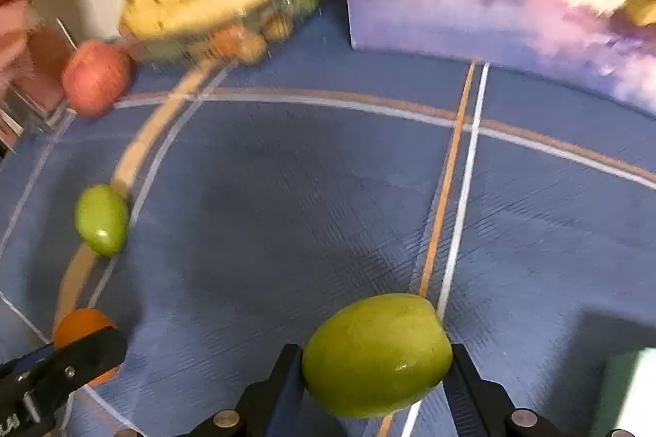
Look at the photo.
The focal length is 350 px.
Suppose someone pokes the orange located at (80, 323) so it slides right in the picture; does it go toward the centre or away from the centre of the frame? toward the centre
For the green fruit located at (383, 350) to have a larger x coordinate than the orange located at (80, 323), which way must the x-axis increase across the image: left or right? right
